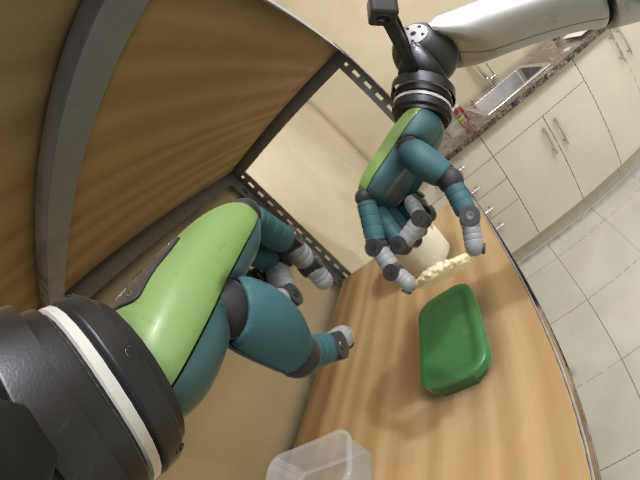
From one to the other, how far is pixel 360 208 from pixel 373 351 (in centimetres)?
34.8

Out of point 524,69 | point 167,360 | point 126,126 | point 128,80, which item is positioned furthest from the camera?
point 524,69

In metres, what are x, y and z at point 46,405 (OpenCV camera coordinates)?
(-0.048, 0.029, 0.029)

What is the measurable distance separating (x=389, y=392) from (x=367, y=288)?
339mm

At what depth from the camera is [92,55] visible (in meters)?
0.099

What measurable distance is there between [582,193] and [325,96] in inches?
71.11

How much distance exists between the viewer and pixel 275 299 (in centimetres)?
10.3

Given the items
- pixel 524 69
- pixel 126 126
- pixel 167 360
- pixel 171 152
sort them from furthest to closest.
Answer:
pixel 524 69 > pixel 171 152 > pixel 126 126 > pixel 167 360

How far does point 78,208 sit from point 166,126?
0.131m

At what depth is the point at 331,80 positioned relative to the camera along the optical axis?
1.840m

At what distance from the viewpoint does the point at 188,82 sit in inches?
9.62

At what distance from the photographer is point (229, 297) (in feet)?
0.305

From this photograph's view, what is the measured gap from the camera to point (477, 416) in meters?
0.252

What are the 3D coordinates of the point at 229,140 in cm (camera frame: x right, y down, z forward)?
(-17.7, -19.5, 53.5)

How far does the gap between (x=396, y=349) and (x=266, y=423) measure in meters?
0.268

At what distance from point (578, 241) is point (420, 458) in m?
1.750

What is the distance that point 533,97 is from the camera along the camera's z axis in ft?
3.596

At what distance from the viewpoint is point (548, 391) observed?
0.205 meters

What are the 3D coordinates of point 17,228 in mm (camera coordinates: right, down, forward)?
(-246, -9, 149)

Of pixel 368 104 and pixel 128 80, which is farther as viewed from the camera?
pixel 368 104

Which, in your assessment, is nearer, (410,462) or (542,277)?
(410,462)

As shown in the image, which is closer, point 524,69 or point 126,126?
point 126,126

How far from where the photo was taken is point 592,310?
0.949 metres
